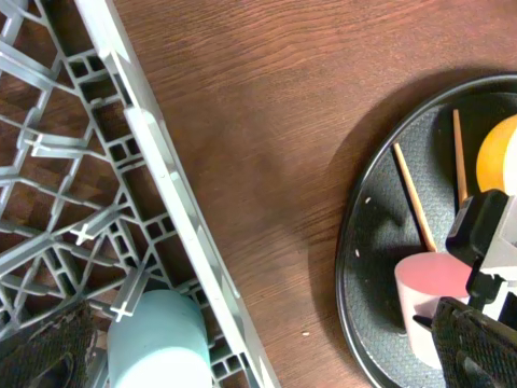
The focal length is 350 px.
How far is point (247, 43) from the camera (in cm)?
29.7
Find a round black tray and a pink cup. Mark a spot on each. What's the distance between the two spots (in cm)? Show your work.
Round black tray: pixel (379, 238), depth ≈ 33.6 cm
Pink cup: pixel (432, 275), depth ≈ 29.1 cm
Offset across the image ≈ 3.9 cm
Depth offset = 33.6 − 29.1 = 4.5 cm
Straight-line distance = √(offset across the image² + depth offset²) = √(3.9² + 4.5²) = 6.0 cm
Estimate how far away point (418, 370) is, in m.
0.362
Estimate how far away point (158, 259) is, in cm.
28.4
